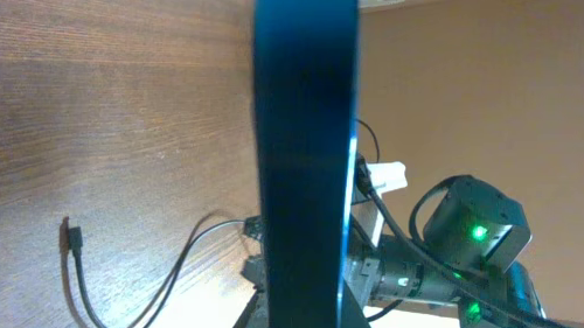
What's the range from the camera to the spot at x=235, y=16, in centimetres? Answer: It's about 60.9 centimetres away.
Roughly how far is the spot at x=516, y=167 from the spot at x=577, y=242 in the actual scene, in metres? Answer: Somewhere around 0.224 metres.
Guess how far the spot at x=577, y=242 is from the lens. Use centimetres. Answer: Close to 85.8 centimetres.
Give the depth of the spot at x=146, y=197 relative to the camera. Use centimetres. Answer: 42.3 centimetres, roughly.
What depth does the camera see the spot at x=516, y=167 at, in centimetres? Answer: 87.9 centimetres from the camera.
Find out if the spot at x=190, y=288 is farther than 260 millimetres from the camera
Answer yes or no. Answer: Yes
